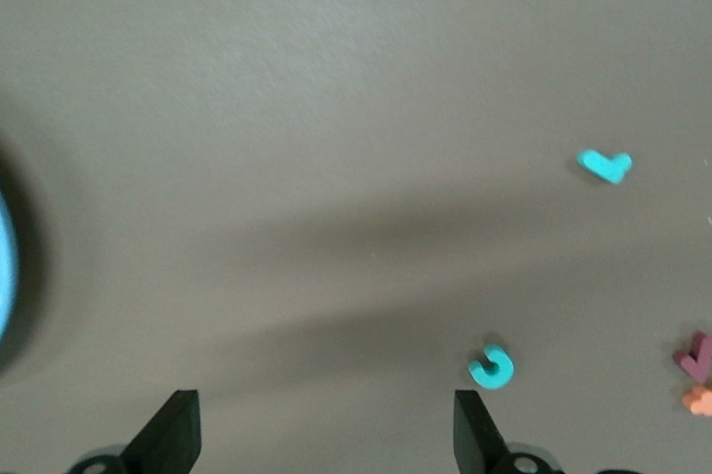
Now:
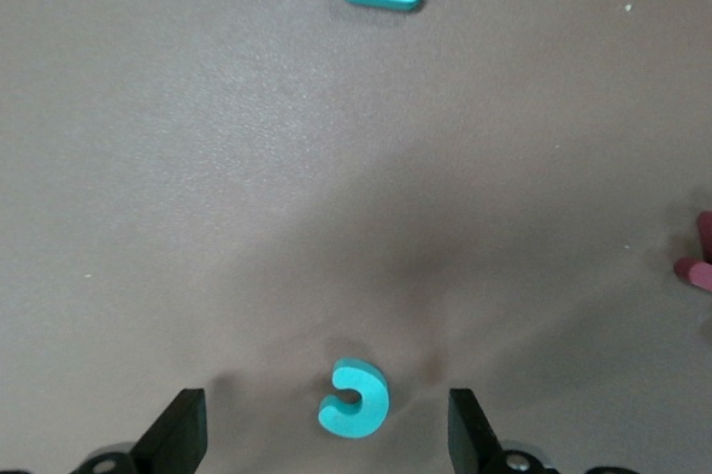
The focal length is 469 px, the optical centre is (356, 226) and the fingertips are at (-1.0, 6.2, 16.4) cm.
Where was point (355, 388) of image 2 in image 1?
[498, 362]
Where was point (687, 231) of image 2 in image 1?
[687, 338]
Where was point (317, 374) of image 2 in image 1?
[475, 348]
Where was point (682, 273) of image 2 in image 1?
[676, 358]
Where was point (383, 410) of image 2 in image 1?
[506, 378]
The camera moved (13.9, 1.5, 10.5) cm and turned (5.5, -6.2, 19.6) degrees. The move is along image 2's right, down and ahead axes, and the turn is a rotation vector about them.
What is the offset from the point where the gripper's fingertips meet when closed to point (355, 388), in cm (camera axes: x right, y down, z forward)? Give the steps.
In image 1: (498, 362)
Lens distortion: small
Corrected for the turn = (498, 362) rotated by (-5.5, 6.2, -19.6) degrees = (609, 349)
Shift in x = 609 − 355 = 254 px
Pixels from centre = 609 − 356 = 253 px
Depth = (focal length × move right − pixels from centre × move ahead) ÷ shift = (469 × 13.9 − 253 × 10.5) ÷ 254 = (6519.1 − 2656.5) ÷ 254 = 3862.6 ÷ 254 = 15.2 cm
Right of the camera = (x − centre x) × depth ÷ focal length = (355 − 356) × 15.2 ÷ 469 = 0.0 cm
Down from the camera = (y − centre y) × depth ÷ focal length = (388 − 226) × 15.2 ÷ 469 = 5.3 cm
From the fingertips = (right, down, depth) − fingertips = (0.0, 5.3, 15.2) − (-1.0, 6.2, 16.4) = (1.0, -0.9, -1.2) cm
Between the fingers? maybe
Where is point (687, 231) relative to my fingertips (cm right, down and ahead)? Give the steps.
In image 1: (687, 338)
Lens distortion: small
Corrected for the turn = (687, 338) rotated by (-5.5, 6.2, -19.6) degrees = (805, 257)
Shift in x = 805 − 687 = 118 px
Pixels from centre = 805 − 356 = 449 px
Depth = (focal length × move right − pixels from centre × move ahead) ÷ shift = (469 × 13.9 − 449 × 10.5) ÷ 118 = (6519.1 − 4714.5) ÷ 118 = 1804.6 ÷ 118 = 15.3 cm
Right of the camera = (x − centre x) × depth ÷ focal length = (687 − 356) × 15.3 ÷ 469 = 10.8 cm
Down from the camera = (y − centre y) × depth ÷ focal length = (231 − 226) × 15.3 ÷ 469 = 0.2 cm
From the fingertips = (right, down, depth) − fingertips = (10.8, 0.2, 15.3) − (-1.0, 6.2, 16.4) = (11.8, -6.0, -1.1) cm
Between the fingers? no
